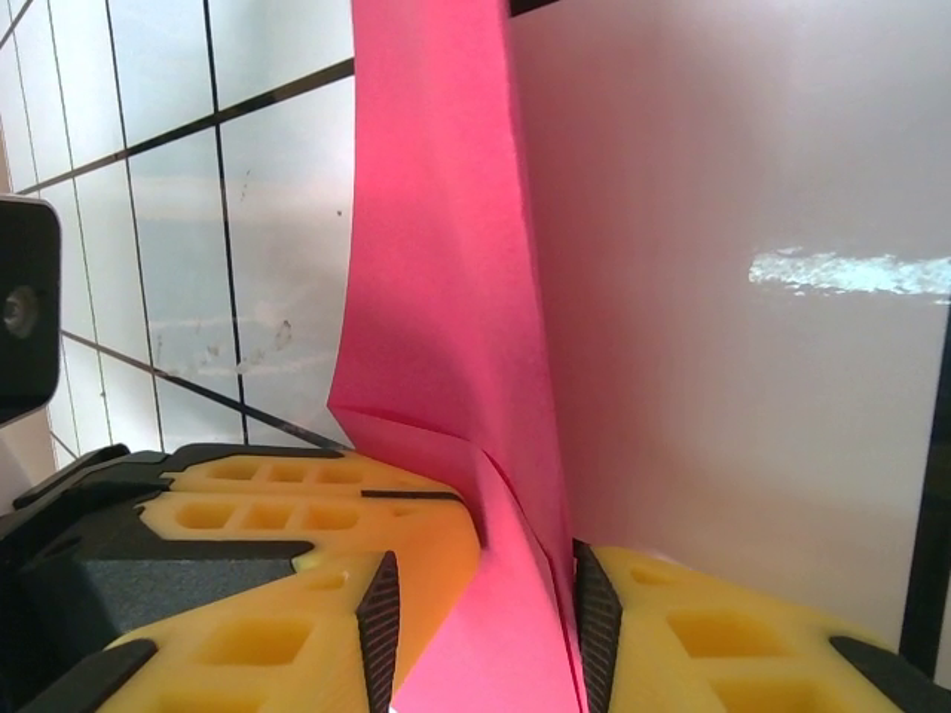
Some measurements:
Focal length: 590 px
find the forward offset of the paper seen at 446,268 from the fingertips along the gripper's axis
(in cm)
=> ~4.8 cm
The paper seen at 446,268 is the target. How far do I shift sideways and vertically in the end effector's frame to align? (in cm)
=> left by 0.8 cm and up by 3.6 cm
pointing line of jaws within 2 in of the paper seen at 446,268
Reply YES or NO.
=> YES
